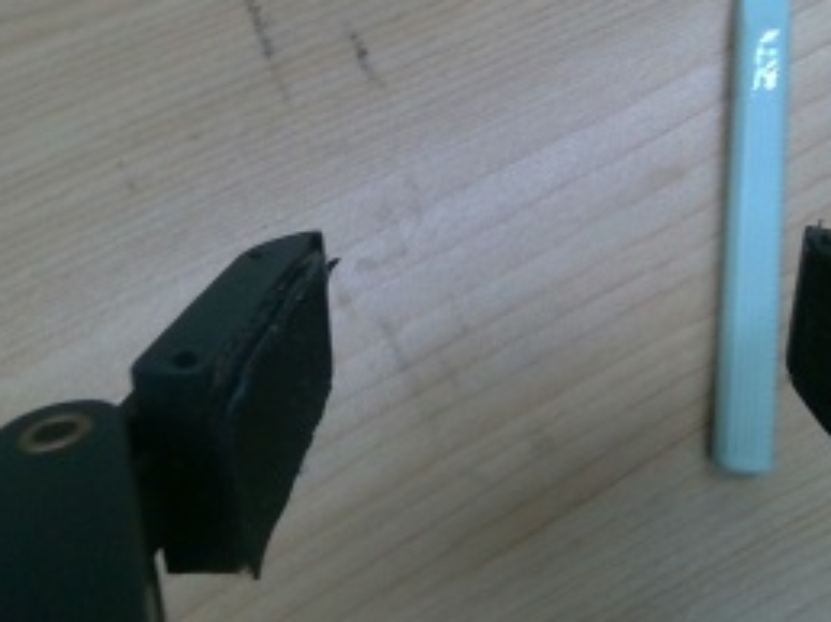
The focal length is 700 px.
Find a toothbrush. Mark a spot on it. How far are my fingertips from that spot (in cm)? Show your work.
Where the fingertips would meet: at (549, 281), depth ≈ 11.4 cm
Toothbrush: at (755, 172), depth ≈ 16.1 cm
Forward = object depth - fingertip depth = 16.1 - 11.4 = 4.7 cm
Right of the fingertips ≈ 5.2 cm
Down from the fingertips ≈ -2.2 cm
Total distance = √(forward² + right² + down²) = √(4.7² + 5.2² + (-2.2)²) = 7.3 cm
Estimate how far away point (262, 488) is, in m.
0.07
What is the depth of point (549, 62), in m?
0.17
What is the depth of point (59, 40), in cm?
17.4
